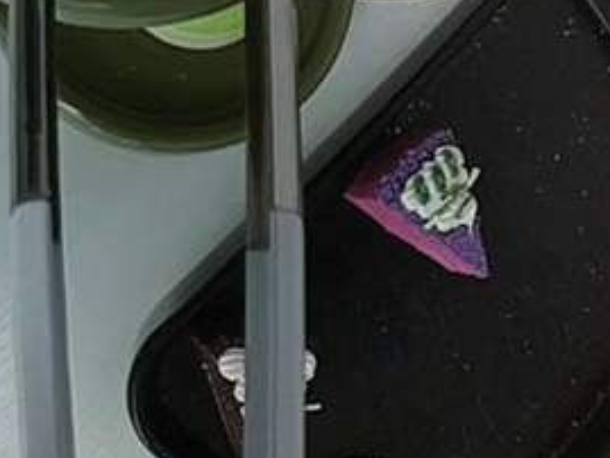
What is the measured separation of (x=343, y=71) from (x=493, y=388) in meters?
0.183

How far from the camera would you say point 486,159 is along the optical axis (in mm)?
392

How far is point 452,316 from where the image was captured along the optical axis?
1.279ft

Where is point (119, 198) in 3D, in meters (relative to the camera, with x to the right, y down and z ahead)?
(-0.079, -0.013, 0.326)

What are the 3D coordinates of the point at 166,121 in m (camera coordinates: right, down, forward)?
(-0.058, -0.045, 0.319)

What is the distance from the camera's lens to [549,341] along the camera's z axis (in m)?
0.414

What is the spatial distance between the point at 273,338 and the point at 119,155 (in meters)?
0.259

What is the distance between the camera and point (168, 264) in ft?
1.103

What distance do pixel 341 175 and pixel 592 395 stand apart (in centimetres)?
20.7

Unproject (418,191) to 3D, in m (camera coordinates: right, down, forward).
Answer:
(0.049, -0.015, 0.335)

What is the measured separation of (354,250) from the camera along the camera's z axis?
0.367 m

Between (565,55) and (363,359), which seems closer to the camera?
(363,359)

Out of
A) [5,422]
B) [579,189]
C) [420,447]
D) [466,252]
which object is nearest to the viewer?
[5,422]

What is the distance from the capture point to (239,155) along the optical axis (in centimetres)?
34.5

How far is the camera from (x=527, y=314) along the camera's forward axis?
407 millimetres

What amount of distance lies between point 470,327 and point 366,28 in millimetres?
159

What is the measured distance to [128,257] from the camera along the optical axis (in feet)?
1.081

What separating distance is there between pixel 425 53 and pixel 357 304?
0.126m

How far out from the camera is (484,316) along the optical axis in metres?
0.397

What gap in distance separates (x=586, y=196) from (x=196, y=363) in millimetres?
231

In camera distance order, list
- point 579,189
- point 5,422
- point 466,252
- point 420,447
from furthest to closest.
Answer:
point 579,189 → point 420,447 → point 466,252 → point 5,422

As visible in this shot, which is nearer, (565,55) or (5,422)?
(5,422)

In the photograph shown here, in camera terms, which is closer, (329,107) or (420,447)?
(329,107)
